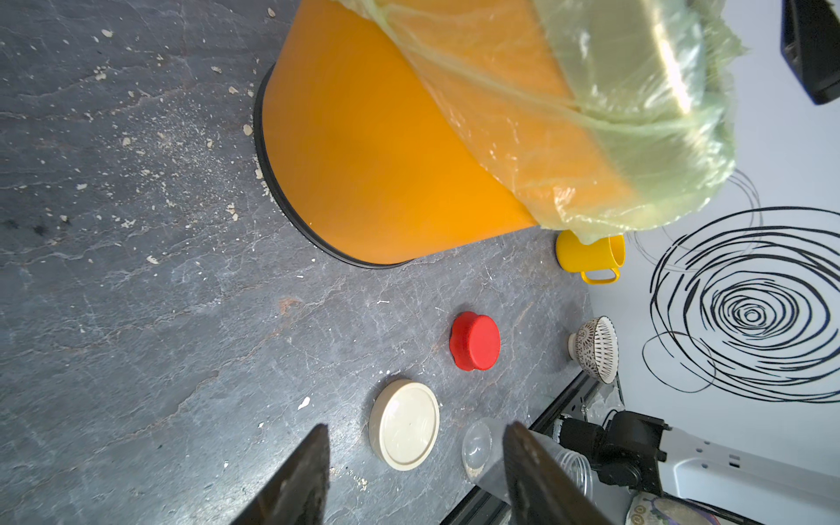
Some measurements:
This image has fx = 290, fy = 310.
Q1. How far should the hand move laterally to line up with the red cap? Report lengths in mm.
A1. right by 75 millimetres

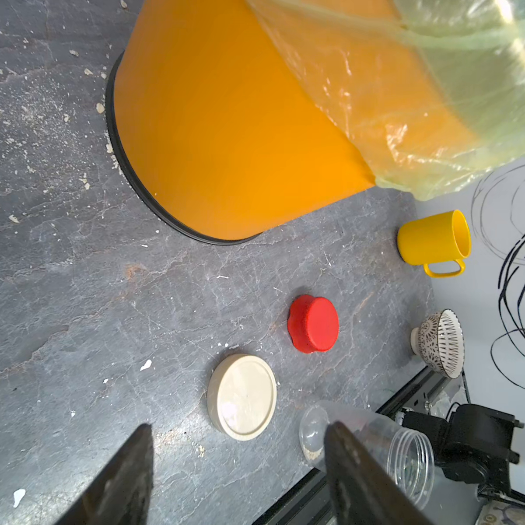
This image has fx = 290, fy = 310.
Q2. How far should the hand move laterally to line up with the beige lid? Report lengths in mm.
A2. right by 4 millimetres

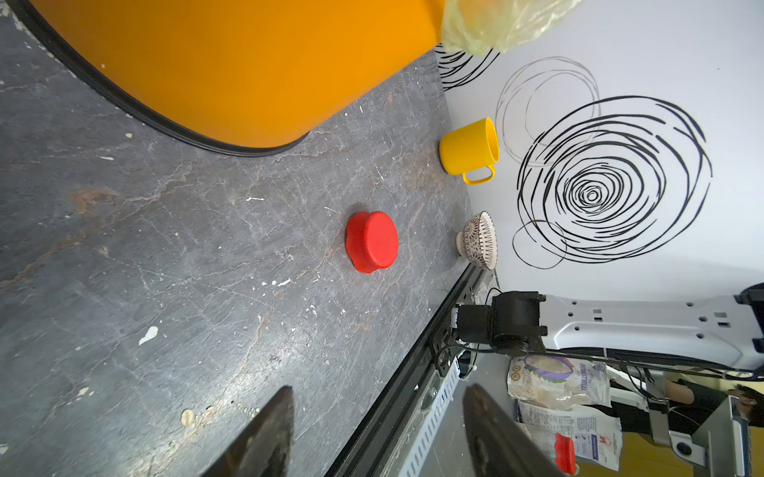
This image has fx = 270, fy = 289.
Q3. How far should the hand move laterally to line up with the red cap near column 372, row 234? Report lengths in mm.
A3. left by 8 millimetres

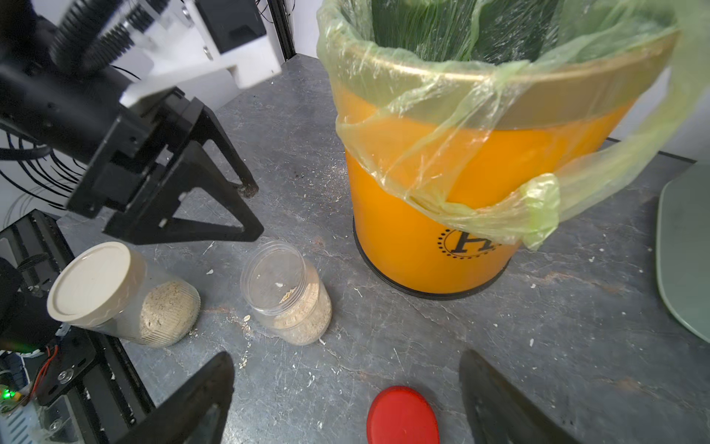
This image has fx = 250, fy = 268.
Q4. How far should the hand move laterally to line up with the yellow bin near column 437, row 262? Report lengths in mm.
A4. right by 90 millimetres

